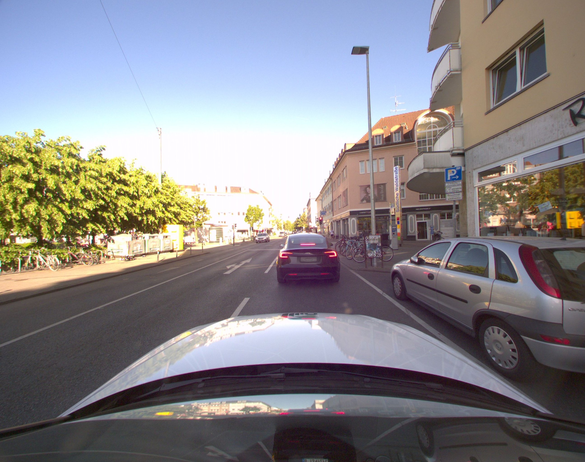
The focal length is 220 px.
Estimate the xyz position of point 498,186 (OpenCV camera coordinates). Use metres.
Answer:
(7.58, -1.58, 8.21)

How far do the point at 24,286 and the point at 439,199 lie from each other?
99.1ft

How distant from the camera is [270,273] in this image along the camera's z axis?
7.96 meters

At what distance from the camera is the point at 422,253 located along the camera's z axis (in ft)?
13.3

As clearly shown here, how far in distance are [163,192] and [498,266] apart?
21.1 meters

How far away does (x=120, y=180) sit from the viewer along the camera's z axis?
14803 mm

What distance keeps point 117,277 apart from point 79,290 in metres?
2.47

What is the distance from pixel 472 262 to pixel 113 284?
9792mm

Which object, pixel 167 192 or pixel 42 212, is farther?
pixel 167 192

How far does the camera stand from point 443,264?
3.31m

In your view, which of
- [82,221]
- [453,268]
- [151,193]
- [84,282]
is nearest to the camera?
[453,268]

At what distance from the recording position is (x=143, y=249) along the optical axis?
50.8 feet

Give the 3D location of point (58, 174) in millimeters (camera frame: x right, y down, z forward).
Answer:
(-12746, -2920, 11730)

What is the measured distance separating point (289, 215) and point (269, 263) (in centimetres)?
5472

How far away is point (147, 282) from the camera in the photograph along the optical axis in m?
7.33

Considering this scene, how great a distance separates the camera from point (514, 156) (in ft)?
22.0

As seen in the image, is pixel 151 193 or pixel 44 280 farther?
pixel 151 193

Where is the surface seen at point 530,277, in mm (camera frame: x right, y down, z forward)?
(2264, 455, 2119)

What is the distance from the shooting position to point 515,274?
2210 mm

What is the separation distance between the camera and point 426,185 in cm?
1176

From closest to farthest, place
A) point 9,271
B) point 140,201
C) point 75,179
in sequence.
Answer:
point 9,271 → point 75,179 → point 140,201

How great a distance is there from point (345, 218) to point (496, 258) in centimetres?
2803

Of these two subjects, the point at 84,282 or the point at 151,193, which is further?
the point at 151,193
